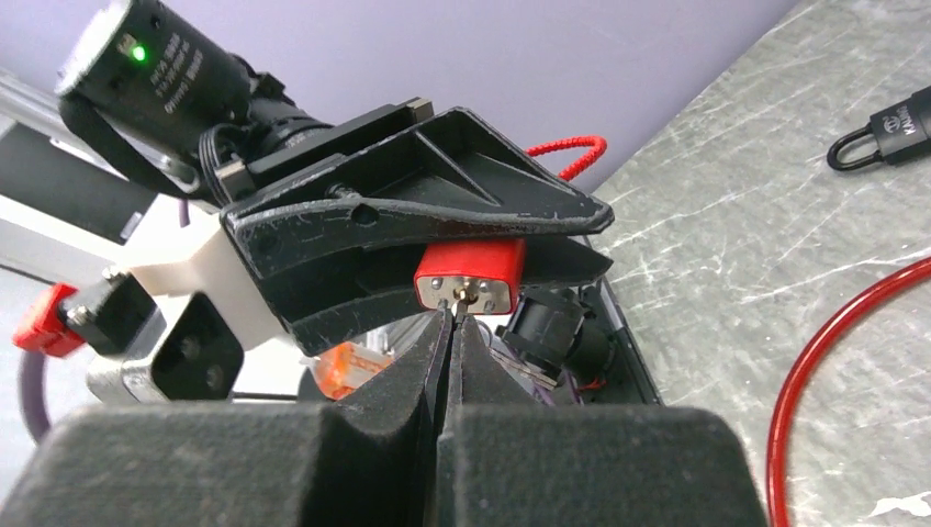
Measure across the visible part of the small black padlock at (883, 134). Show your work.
Actual size ≈ 5.1 cm
Edge pixels: (873, 114), (899, 163)
Size in the image = sqrt((899 - 873)^2 + (163 - 114)^2) = 55 px
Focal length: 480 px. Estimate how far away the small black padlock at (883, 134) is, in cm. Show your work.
Depth = focal length * actual size / size in the image = 480 * 5.1 / 55 = 44.5 cm
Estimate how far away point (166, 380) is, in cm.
15.5
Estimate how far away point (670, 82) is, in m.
0.663
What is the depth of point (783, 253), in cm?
46.1
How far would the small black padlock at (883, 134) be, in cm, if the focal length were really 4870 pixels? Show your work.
Depth = focal length * actual size / size in the image = 4870 * 5.1 / 55 = 451.6 cm
